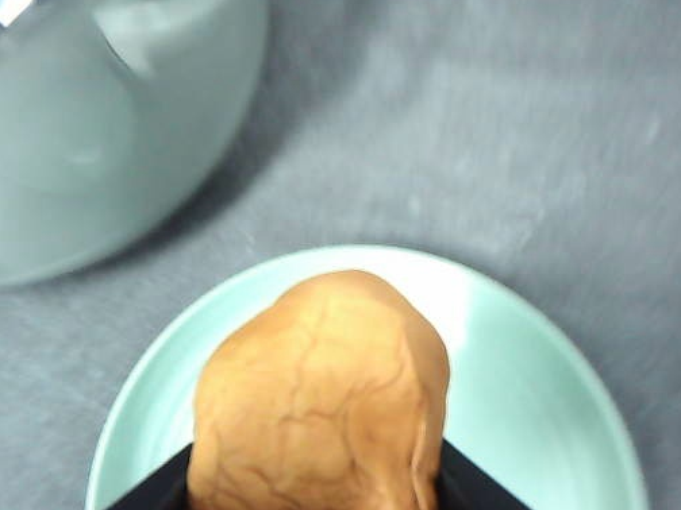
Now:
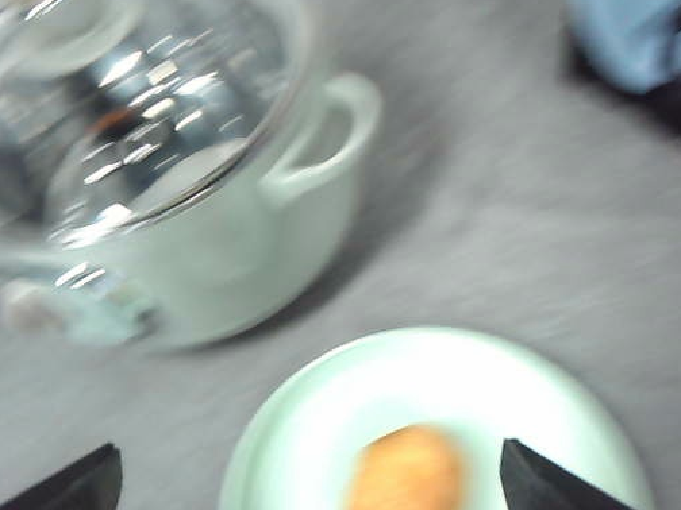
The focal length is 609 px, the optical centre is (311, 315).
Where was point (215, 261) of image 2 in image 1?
[30, 162]
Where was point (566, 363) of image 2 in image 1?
[540, 283]
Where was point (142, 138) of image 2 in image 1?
out of view
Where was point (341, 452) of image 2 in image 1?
hidden
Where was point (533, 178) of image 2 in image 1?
[499, 22]
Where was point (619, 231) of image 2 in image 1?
[613, 95]
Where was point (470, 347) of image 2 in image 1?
[415, 269]
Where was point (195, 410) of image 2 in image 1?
[57, 363]
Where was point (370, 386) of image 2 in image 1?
hidden
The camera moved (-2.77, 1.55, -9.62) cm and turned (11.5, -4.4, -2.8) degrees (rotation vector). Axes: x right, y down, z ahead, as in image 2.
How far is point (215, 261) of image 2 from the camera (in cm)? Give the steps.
Same point in image 1: (30, 162)
Lens distortion: small
Corrected for the turn = (30, 162) rotated by (-11.5, 4.4, 2.8) degrees = (97, 279)
Parallax in x = 97 - 215 = -118 px
Pixels from centre = 97 - 311 = -214 px
Depth = (focal length * move right - pixels from centre * move ahead) / parallax = (609 * (-2.77) - (-214) * (-9.62)) / (-118) = (-1686.93 - 2058.68) / (-118) = -3745.61 / (-118) = 31.7 cm
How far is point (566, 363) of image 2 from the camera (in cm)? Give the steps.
Same point in image 1: (540, 283)
Lens distortion: small
Corrected for the turn = (540, 283) rotated by (-11.5, 4.4, 2.8) degrees = (597, 420)
Parallax in y = 420 - 363 = 57 px
Pixels from centre = 420 - 315 = 105 px
Depth = (focal length * move down - pixels from centre * move ahead) / parallax = (609 * 1.55 - 105 * (-9.62)) / 57 = (943.95 - (-1010.1)) / 57 = 1954.05 / 57 = 34.3 cm
